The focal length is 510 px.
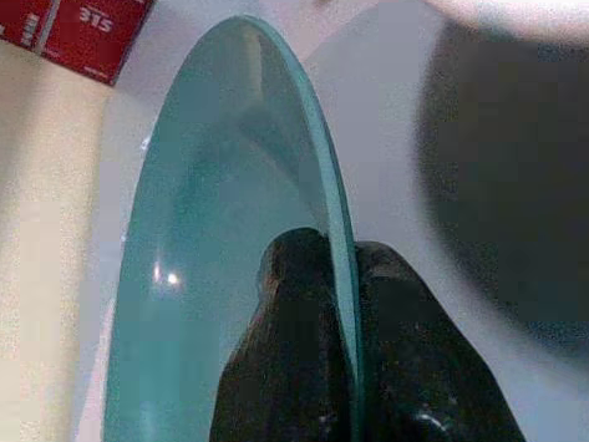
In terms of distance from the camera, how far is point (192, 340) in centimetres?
21.0

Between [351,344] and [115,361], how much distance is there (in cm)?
19.4

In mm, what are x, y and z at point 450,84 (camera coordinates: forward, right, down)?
(167, 52, -46)

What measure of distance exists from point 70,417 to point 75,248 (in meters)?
0.195

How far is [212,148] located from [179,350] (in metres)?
0.089

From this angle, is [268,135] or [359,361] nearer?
[359,361]

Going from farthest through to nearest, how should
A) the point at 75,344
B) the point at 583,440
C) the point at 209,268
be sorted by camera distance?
1. the point at 75,344
2. the point at 209,268
3. the point at 583,440

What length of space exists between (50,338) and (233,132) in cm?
40.2

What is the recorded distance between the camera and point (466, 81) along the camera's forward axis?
162 millimetres

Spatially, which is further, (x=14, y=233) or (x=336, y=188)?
(x=14, y=233)

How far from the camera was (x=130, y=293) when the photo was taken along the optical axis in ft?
0.764

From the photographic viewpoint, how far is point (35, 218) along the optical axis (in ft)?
1.816

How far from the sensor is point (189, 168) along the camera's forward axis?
20.5 centimetres

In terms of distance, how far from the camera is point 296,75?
10.3cm

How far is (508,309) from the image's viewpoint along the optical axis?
128 mm

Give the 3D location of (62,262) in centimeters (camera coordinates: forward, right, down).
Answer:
(54.1, -24.7, 4.4)

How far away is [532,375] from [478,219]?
45 mm

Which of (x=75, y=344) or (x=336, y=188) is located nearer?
(x=336, y=188)

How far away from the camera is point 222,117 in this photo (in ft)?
0.573

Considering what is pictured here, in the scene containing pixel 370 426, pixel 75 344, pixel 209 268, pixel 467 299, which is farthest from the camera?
pixel 75 344

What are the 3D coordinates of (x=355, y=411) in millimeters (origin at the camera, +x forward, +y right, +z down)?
(62, 7, 23)

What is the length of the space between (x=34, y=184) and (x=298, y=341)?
1.966ft

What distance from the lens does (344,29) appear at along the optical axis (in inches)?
9.01
